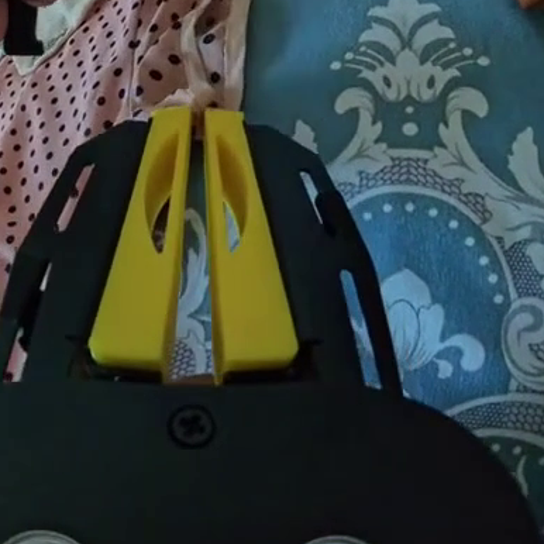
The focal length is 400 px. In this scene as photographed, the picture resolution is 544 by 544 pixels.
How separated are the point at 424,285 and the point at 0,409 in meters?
0.173

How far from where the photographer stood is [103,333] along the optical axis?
2.61 inches

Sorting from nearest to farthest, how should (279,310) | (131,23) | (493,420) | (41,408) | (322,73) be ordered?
(41,408) < (279,310) < (493,420) < (322,73) < (131,23)

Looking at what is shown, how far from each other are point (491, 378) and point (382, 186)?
10.5 centimetres

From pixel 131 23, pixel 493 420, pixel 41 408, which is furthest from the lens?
pixel 131 23

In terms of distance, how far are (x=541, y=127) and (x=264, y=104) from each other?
15.7cm

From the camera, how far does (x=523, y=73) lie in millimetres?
171

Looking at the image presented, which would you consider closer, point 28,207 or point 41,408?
point 41,408

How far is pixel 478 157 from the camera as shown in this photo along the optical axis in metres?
0.179

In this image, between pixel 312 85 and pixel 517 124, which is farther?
pixel 312 85

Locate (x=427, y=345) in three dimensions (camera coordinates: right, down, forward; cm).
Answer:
(7.1, 3.7, 18.2)

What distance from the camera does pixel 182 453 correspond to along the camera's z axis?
0.175ft

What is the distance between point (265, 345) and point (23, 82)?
0.424 metres

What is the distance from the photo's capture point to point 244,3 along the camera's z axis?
0.768 ft

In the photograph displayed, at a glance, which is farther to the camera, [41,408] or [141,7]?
[141,7]

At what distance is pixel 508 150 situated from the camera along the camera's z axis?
0.569 feet

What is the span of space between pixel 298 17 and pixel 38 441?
26.2 cm

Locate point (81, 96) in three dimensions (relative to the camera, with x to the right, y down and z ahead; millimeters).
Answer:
(-165, -144, 288)

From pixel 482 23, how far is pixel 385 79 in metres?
0.068

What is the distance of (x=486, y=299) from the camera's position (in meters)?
0.173

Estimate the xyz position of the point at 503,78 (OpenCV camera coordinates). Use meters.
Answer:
(0.127, -0.088, 0.175)

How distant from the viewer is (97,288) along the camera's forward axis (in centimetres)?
7.0

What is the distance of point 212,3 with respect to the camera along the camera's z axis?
24.2cm
